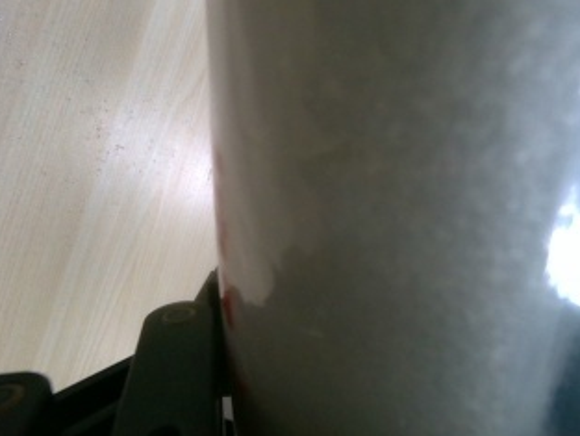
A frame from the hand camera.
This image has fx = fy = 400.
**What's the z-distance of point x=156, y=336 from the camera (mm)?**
74 mm, roughly.

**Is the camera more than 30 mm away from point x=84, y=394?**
Yes

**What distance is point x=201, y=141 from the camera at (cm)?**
It's about 30.6 cm away.

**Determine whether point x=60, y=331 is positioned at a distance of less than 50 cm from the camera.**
Yes

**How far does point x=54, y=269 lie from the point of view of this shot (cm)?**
Maybe 20.2 cm.

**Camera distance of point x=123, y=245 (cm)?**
The camera is 25.0 cm from point x=123, y=245.

